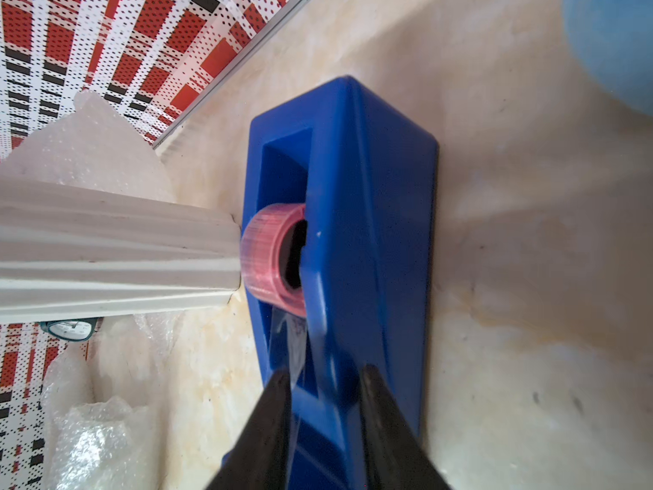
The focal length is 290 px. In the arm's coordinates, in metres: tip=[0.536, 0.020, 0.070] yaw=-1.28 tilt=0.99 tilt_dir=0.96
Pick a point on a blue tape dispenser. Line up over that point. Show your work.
Blue tape dispenser: pixel (352, 198)
Going straight down, the gripper lands at: (322, 393)
Error right in the image ~ 0.018 m
Error up in the image ~ 0.057 m
Image right, in the arm's axes = (cos(yaw), sin(yaw)) = (cos(-1.28), sin(-1.28)) = (0.287, -0.958)
Image up, in the arm's axes = (-sin(yaw), cos(yaw)) = (0.958, 0.287)
Move = error right * image right + error up * image up = 0.018 * (0.287, -0.958) + 0.057 * (0.958, 0.287) = (0.060, -0.001) m
New position = tip + move = (0.536, 0.020) + (0.060, -0.001) = (0.596, 0.019) m
Length of the move = sqrt(0.060**2 + (-0.001)**2) = 0.060 m
Lined up already (within 0.02 m)? 0.060 >= 0.02, so no
